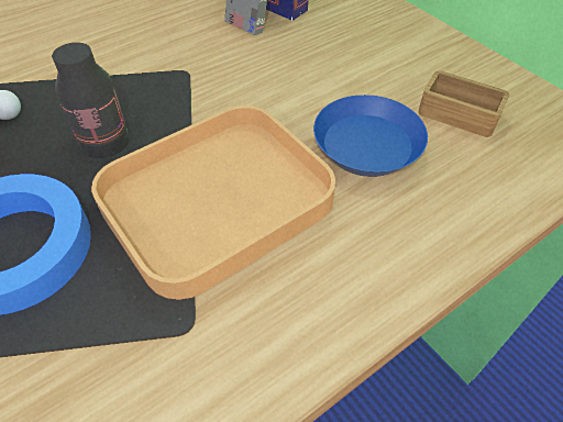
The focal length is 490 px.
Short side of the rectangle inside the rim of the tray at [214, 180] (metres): 0.13
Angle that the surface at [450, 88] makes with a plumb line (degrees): 0
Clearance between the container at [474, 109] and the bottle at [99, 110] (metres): 0.28
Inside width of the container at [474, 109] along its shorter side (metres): 0.03
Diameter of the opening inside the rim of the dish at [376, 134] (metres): 0.10
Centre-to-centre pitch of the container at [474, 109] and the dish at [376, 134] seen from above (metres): 0.11
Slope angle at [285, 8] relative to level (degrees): 90
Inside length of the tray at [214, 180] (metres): 0.16
